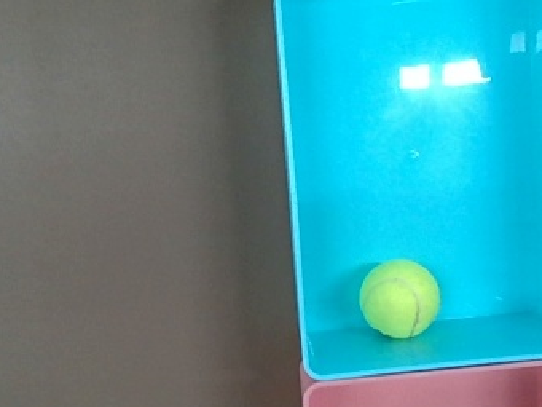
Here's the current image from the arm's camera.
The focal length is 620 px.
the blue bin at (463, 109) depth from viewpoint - 56 centimeters.
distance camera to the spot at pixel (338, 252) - 56 centimeters.
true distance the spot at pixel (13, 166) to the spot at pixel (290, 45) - 26 centimeters.
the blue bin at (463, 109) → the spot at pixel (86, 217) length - 35 centimeters.
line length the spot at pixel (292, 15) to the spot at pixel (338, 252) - 21 centimeters.
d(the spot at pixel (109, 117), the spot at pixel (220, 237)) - 14 centimeters.
